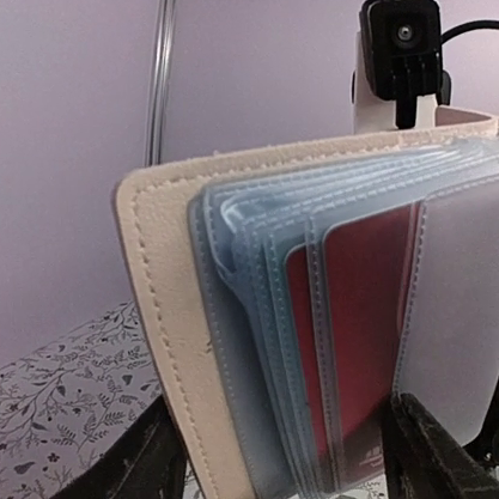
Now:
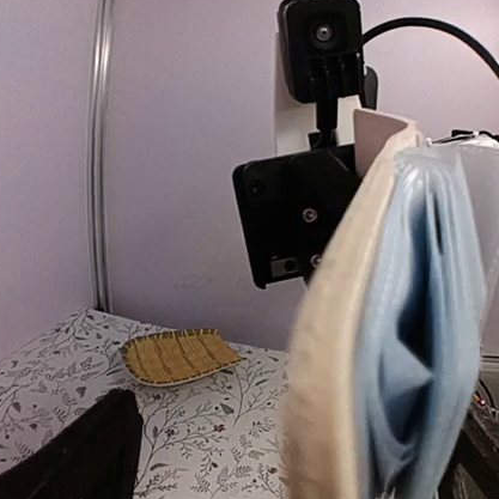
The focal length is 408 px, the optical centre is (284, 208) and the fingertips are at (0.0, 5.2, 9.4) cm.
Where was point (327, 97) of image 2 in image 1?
[407, 95]
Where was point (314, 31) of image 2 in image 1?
[396, 31]
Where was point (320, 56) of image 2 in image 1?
[401, 55]
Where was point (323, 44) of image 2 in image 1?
[404, 44]
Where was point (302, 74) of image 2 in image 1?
[384, 72]
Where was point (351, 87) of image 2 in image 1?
[430, 86]
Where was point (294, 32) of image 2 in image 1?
[378, 32]
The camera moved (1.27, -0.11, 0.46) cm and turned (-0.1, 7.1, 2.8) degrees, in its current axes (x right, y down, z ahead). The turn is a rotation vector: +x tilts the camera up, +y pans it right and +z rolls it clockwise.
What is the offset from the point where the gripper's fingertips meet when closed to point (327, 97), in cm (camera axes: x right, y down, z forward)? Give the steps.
In image 1: (407, 95)
Lens distortion: too large to triangulate
Depth ~ 18.6 cm
Right of the camera = (x - centre x) * depth / focal length = (327 - 284) * 18.6 / 408 = 2.0 cm
Down from the camera = (y - centre y) * depth / focal length = (97 - 208) * 18.6 / 408 = -5.1 cm
From the fingertips = (right, down, depth) - fingertips = (2.0, -5.1, 18.6) - (0.0, 5.2, 9.4) = (2.0, -10.3, 9.2) cm
Between the fingers? no
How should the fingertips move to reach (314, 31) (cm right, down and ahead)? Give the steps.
In image 1: (396, 31)
Lens distortion: too large to triangulate
Depth ~ 16.4 cm
Right of the camera ~ 1.3 cm
Down from the camera ~ -7.6 cm
From the fingertips = (right, down, depth) - fingertips = (1.3, -7.6, 16.4) - (0.0, 5.2, 9.4) = (1.3, -12.8, 7.0) cm
Between the fingers? no
